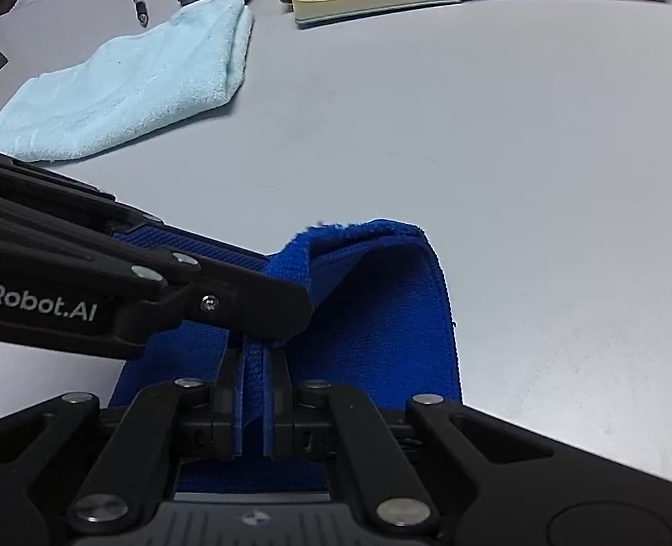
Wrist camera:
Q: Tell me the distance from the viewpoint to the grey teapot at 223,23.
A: I don't see any grey teapot in this image.
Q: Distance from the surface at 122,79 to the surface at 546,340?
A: It comes to 0.421 metres.
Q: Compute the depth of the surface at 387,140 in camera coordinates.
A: Estimated at 0.326 metres.
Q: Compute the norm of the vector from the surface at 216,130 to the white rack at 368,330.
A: This photo doesn't show any white rack.
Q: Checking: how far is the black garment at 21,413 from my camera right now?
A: I can't answer that: there isn't a black garment in the photo.
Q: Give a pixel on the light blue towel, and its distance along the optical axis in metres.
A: 146,83, 0.414 metres
